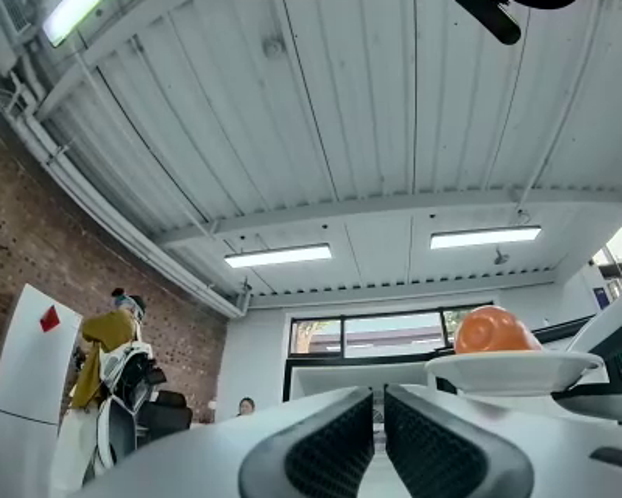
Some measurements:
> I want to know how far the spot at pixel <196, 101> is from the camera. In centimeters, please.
It's roughly 162.4 cm from the lens.
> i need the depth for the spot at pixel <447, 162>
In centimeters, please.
The spot at pixel <447, 162> sits about 172.9 cm away.
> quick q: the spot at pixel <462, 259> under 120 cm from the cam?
no
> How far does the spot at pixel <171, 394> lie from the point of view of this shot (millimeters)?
Roughly 2257 mm.
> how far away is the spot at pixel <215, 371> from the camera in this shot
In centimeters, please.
Roughly 346.1 cm from the viewpoint.
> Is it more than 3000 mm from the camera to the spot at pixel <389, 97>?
no
